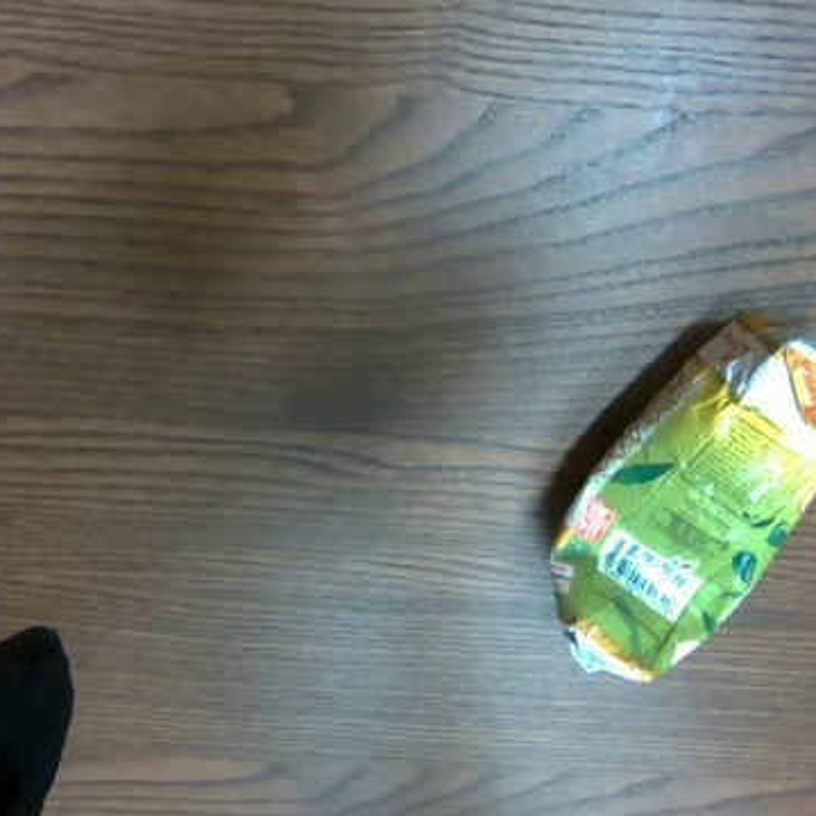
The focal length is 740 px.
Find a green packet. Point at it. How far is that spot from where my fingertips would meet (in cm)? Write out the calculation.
Where the fingertips would meet: pixel (438, 671), depth ≈ 9.5 cm
Green packet: pixel (692, 502), depth ≈ 24.7 cm
Forward = object depth - fingertip depth = 24.7 - 9.5 = 15.2 cm
Right of the fingertips ≈ 8.4 cm
Down from the fingertips ≈ -0.3 cm
Straight-line distance = √(forward² + right² + down²) = √(15.2² + 8.4² + (-0.3)²) = 17.4 cm
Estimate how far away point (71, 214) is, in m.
0.259
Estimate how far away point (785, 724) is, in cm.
33.3
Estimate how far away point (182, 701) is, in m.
0.328
